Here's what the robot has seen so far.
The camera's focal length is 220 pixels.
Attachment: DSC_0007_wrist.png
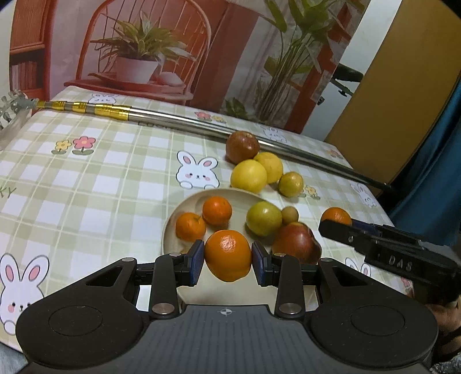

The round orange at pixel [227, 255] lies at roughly thirteen centimetres from the camera.
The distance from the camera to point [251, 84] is seventy centimetres.
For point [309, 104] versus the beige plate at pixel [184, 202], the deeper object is point [309, 104].
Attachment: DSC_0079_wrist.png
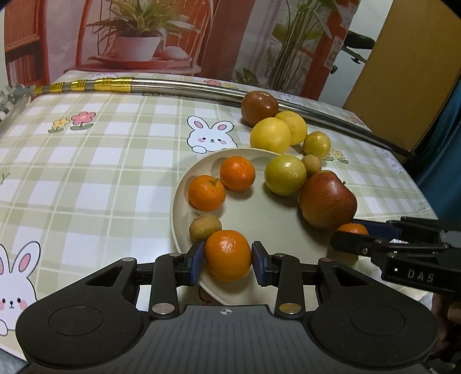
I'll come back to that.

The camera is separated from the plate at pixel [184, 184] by twenty centimetres.
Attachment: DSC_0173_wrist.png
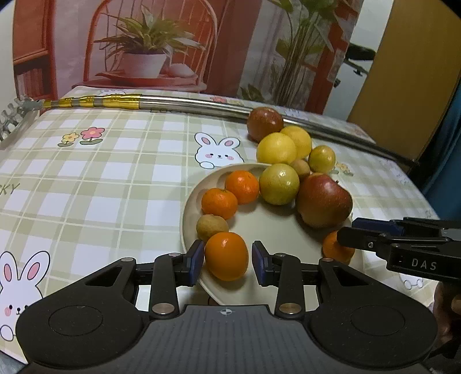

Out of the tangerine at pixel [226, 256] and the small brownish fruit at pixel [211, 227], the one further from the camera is the small brownish fruit.
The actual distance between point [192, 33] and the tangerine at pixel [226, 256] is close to sixty-five centimetres.
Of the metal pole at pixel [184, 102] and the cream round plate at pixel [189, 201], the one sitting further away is the metal pole.
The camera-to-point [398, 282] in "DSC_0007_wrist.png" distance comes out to thirty-three centimetres.
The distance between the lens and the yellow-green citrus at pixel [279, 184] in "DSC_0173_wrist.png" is twenty-two centimetres.
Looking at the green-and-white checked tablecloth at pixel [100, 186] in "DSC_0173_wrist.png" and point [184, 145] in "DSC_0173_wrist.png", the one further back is point [184, 145] in "DSC_0173_wrist.png".
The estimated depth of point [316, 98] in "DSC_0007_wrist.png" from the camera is seventy-eight centimetres.
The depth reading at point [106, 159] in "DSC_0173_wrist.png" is twenty-five centimetres.
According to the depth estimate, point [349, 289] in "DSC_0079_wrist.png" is six centimetres from the camera.
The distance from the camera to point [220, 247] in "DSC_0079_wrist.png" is fourteen centimetres.
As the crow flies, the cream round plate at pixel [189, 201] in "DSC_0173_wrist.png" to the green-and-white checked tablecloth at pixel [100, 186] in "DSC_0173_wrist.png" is eleven centimetres.
